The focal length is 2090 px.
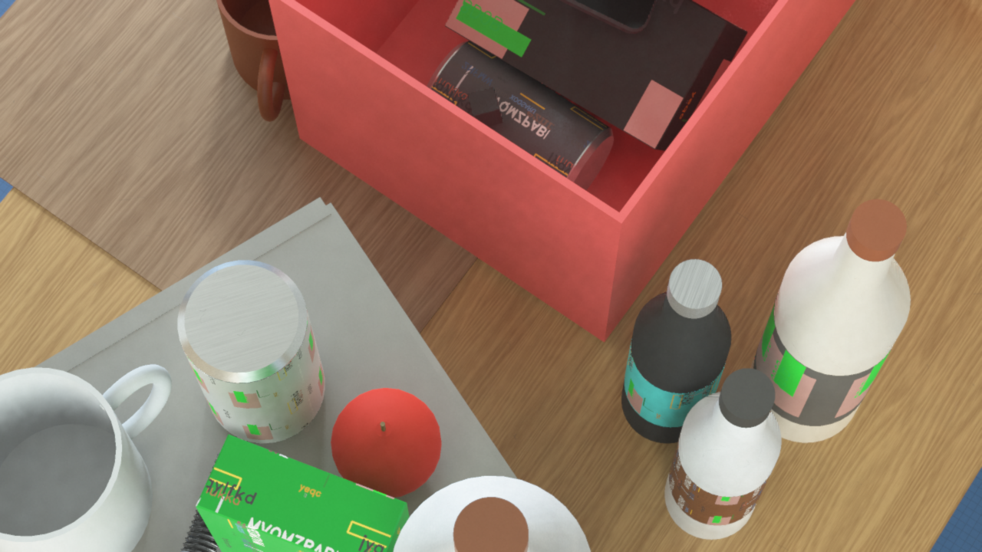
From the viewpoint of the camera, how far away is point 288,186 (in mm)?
1461

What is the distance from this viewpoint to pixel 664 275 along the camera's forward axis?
143.9 centimetres

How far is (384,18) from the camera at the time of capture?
4.807ft

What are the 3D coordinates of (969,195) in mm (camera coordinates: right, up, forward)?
(333, 56, 1458)

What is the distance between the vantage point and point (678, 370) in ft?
4.13

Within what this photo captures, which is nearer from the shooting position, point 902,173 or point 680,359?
point 680,359

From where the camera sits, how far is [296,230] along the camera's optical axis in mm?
1207

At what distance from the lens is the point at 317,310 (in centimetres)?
119.1

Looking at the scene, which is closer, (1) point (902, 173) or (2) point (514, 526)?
(2) point (514, 526)

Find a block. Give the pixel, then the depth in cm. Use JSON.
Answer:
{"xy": [486, 106], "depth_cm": 138.5}

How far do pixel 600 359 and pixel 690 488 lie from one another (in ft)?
0.52

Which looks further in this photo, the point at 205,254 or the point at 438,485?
the point at 205,254

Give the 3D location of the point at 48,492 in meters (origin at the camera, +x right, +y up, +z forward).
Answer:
(-0.243, -0.119, 1.151)

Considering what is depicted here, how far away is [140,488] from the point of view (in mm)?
1115

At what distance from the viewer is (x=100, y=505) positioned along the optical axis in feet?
3.45

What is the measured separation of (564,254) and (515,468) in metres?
0.16

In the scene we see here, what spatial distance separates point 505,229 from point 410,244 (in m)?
0.11

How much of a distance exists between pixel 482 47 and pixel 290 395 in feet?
1.31
